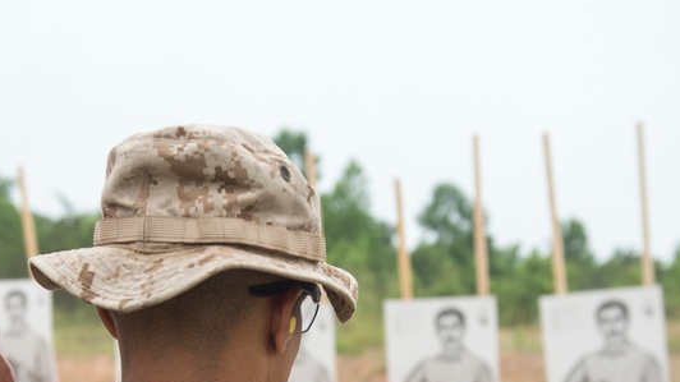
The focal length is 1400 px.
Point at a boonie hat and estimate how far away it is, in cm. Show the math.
Pixel: (196, 222)
Opposite edges: (30, 261), (318, 207)
Size in pixels = sqrt((318 - 30)^2 + (261 - 207)^2) = 293 px
Physical size: about 32.5 cm
Depth = focal length * physical size / size in pixels = 1400 * 32.5 / 293 = 155.3 cm
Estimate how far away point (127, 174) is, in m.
1.569
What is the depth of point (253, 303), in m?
1.548
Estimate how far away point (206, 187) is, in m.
1.546
